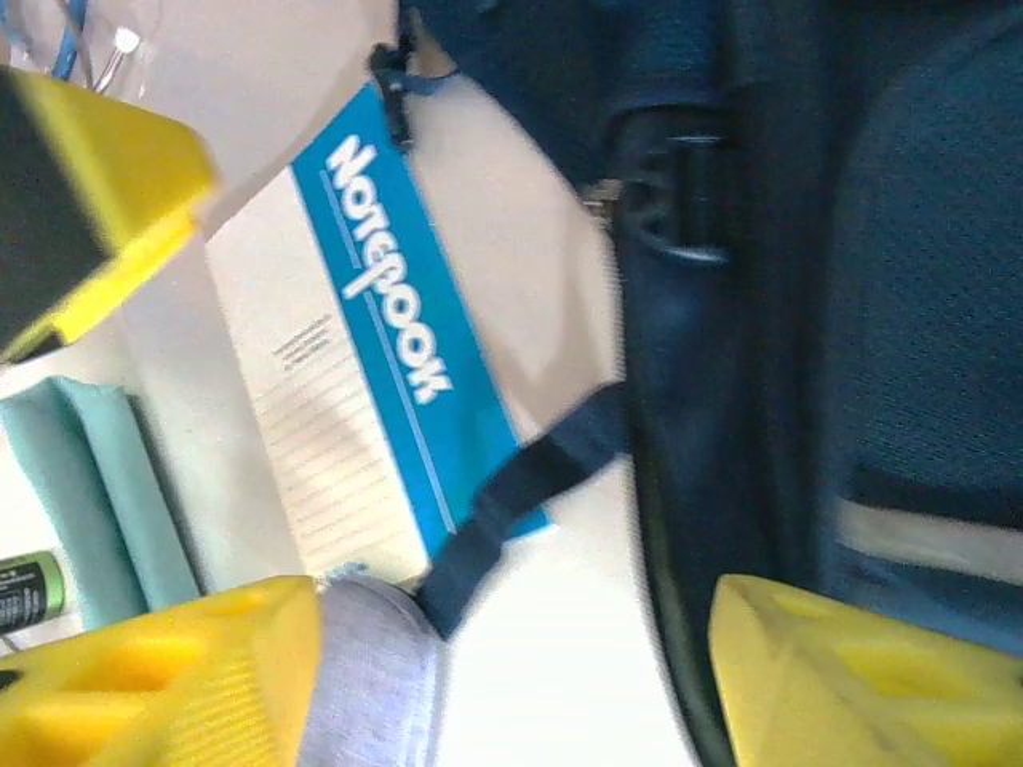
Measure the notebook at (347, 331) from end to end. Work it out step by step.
Actual size ≈ 19.4 cm
Edge pixels: (287, 167), (429, 556)
Size in the image = √((429 - 287)² + (556 - 167)²) = 414 px
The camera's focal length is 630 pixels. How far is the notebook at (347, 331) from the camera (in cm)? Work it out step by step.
Depth = focal length × actual size / size in the image = 630 × 19.4 / 414 = 29.5 cm
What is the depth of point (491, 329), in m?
0.242
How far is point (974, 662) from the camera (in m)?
0.067
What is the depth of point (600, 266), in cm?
21.7
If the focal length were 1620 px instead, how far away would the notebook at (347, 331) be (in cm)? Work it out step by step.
Depth = focal length × actual size / size in the image = 1620 × 19.4 / 414 = 75.9 cm
